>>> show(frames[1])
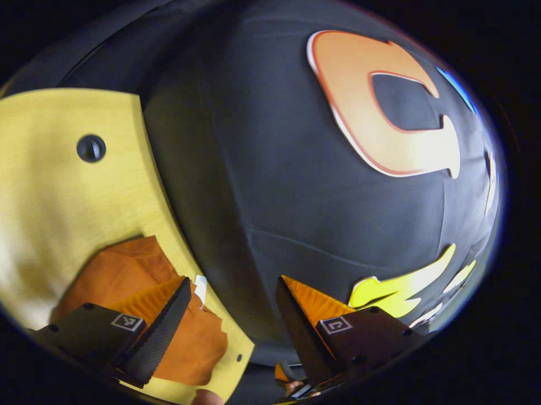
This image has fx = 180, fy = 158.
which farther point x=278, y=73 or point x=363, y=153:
Point x=363, y=153
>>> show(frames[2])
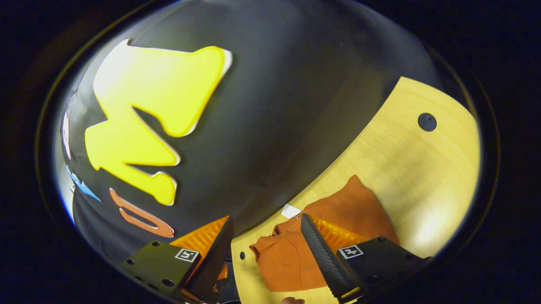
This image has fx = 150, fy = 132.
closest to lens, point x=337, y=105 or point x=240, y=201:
Point x=337, y=105
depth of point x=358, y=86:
27.2cm
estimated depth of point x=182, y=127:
22.6cm
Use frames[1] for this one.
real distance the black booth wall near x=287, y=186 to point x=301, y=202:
2.9cm
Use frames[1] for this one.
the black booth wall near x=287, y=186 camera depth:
21.1cm
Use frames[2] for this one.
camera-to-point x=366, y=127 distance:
33.9cm
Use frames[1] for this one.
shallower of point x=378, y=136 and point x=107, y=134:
Point x=378, y=136
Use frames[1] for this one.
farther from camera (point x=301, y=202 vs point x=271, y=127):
Point x=301, y=202
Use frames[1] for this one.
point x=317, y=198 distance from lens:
21.2cm
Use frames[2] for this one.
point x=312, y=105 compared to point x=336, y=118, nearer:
Point x=312, y=105
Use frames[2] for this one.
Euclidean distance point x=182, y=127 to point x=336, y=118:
33.9cm
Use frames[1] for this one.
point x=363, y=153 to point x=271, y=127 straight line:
11.3cm
